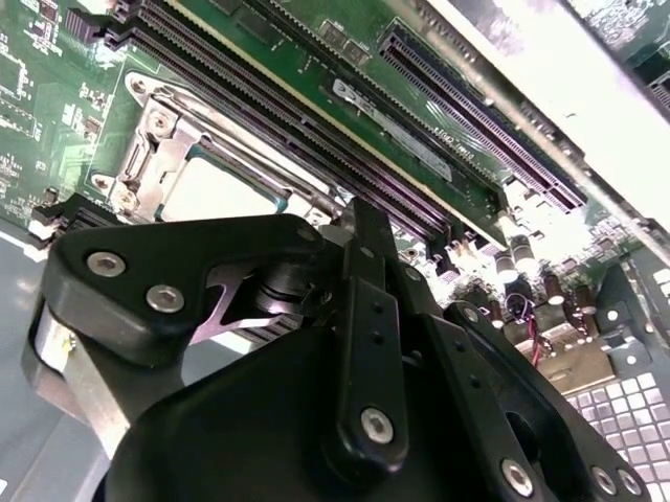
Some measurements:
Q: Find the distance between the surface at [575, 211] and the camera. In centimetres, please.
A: About 16.0 cm
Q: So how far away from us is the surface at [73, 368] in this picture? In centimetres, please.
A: About 7.6 cm
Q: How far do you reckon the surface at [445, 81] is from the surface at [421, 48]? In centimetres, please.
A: About 1.2 cm
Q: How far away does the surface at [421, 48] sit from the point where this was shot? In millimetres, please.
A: About 121 mm
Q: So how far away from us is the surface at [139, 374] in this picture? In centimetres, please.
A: About 7.3 cm
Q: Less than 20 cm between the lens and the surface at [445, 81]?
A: Yes
